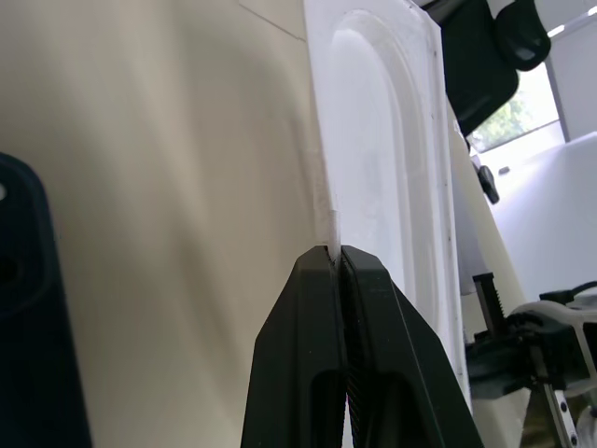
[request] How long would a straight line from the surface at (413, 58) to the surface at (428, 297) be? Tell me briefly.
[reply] Estimated: 0.115 m.
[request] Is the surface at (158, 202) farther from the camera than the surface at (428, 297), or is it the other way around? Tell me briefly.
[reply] The surface at (428, 297) is further.
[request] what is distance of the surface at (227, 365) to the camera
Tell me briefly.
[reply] The surface at (227, 365) sits about 0.138 m away.
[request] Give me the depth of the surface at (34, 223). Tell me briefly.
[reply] Estimated at 0.097 m.
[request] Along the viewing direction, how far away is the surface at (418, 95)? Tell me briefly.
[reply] Approximately 0.182 m.
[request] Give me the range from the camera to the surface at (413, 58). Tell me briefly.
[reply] Maybe 0.175 m.
